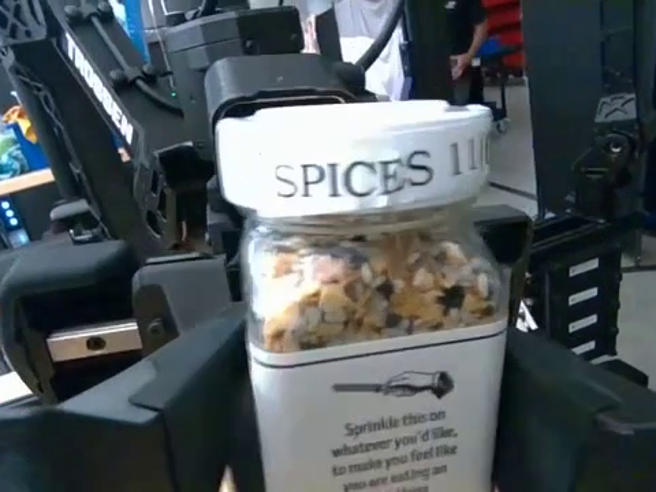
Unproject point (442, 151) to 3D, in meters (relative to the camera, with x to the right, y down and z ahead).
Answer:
(0.016, -0.013, 0.063)

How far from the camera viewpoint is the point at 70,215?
3.084 feet

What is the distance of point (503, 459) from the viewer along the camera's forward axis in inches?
3.30

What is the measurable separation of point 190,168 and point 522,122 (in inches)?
186.39

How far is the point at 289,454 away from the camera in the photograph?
7.1 centimetres

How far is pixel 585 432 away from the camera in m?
0.063

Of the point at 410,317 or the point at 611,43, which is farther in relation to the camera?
the point at 611,43

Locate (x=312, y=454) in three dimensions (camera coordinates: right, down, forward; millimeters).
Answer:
(-3, 34, 71)

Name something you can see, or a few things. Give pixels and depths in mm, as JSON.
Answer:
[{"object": "jar", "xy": [376, 315], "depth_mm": 66}]

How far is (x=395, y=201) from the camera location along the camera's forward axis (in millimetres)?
62

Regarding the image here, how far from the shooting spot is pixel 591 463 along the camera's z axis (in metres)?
0.062

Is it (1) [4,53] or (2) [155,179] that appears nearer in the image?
(2) [155,179]

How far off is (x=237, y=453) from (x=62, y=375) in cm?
9.7

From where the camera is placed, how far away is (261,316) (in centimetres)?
6.6

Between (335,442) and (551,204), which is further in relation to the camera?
(551,204)

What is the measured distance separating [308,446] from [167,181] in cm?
20.4

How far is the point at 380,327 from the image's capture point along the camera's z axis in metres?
0.067

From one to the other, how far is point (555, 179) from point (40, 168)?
8.434 feet
